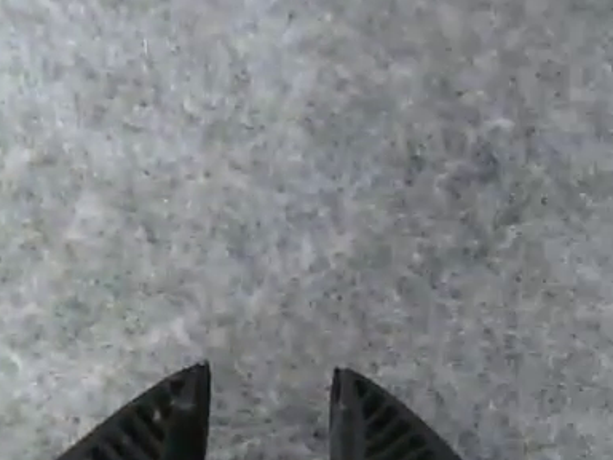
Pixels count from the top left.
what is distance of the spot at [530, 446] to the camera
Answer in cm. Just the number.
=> 14.0
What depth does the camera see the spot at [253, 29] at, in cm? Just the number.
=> 14.6
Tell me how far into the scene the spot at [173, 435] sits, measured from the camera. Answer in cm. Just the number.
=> 10.6
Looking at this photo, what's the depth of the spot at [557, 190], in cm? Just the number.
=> 14.8
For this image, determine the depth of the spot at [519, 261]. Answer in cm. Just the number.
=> 14.5
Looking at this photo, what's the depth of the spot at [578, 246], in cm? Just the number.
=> 14.7
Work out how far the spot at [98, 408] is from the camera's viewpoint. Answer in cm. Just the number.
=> 13.2
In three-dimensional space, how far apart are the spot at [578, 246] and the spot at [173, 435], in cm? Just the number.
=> 9.0
